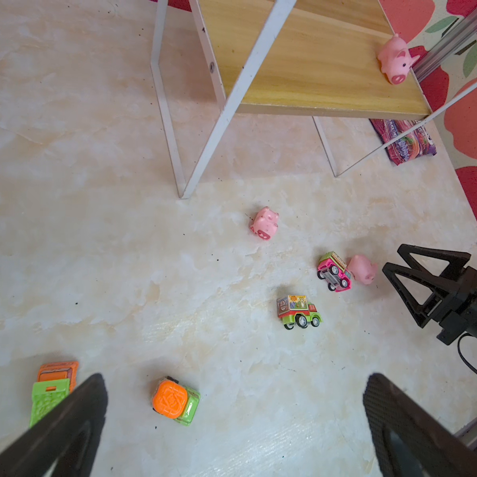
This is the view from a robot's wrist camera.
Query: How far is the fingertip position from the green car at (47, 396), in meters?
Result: It's 0.208 m.
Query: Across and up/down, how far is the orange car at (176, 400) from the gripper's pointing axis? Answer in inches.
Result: The gripper should go 2.1 in to the left and 5.9 in down.
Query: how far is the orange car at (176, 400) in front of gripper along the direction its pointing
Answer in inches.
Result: 3.7 in.
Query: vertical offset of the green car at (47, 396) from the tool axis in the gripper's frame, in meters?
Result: The gripper's vertical error to the green car at (47, 396), expressed in its own frame, is 0.120 m down.
